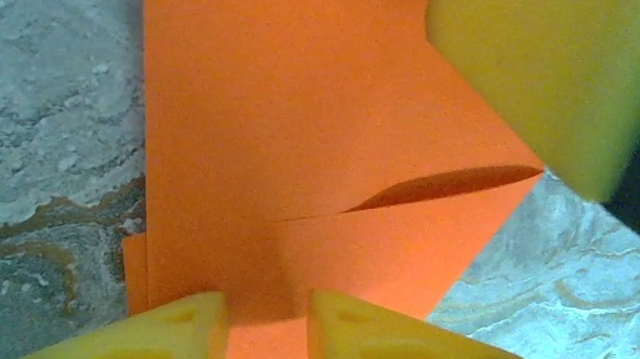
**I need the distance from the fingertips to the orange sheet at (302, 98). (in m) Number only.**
0.04

